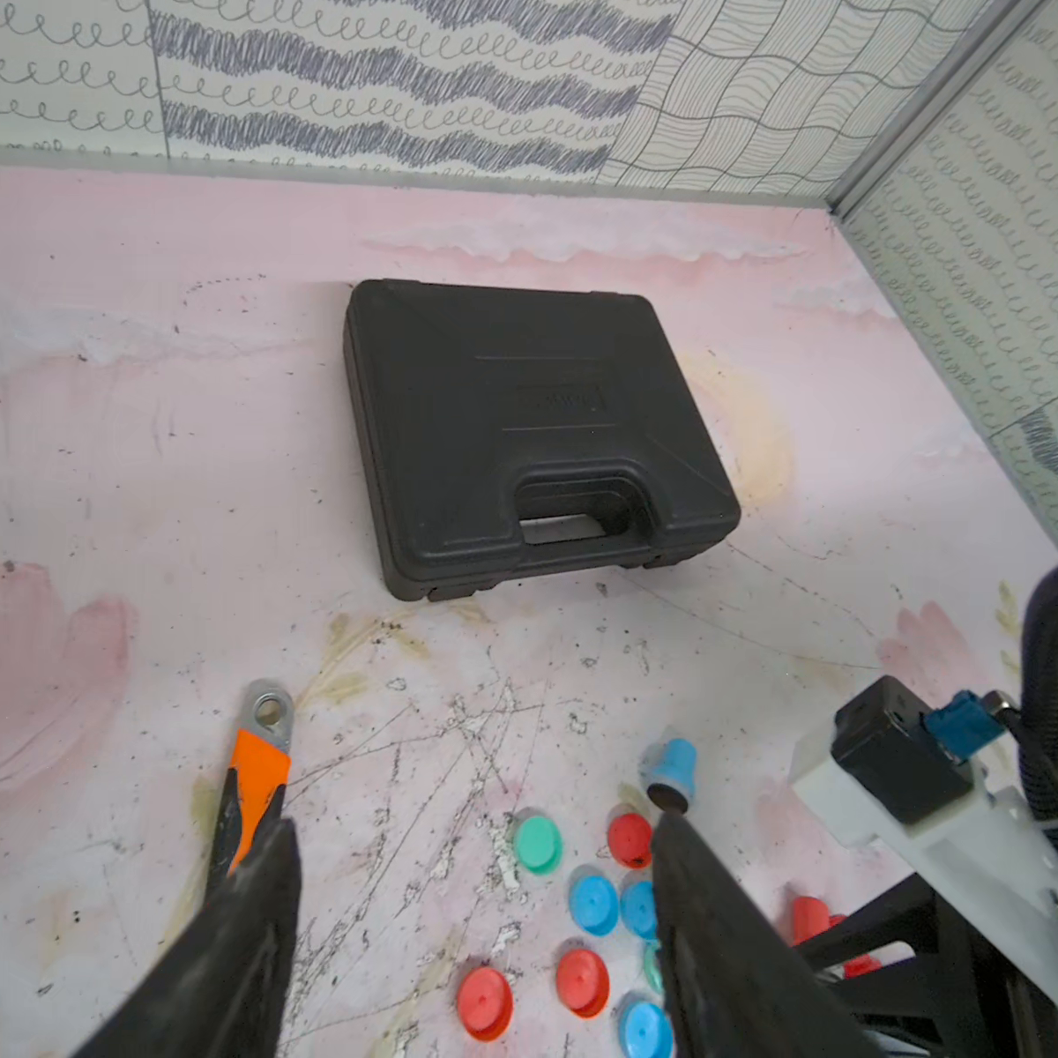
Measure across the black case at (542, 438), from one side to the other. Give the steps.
Actual size ≈ 18.3 cm
Edge pixels: (520, 290), (563, 570)
Size in pixels = √((563 - 520)² + (570 - 290)²) = 283 px
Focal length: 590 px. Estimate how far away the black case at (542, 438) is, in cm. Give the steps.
Depth = focal length · actual size / size in pixels = 590 · 18.3 / 283 = 38.2 cm
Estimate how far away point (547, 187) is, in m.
0.61
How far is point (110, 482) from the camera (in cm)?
33.3
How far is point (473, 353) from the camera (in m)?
0.37
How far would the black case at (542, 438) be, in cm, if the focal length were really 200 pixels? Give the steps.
Depth = focal length · actual size / size in pixels = 200 · 18.3 / 283 = 12.9 cm
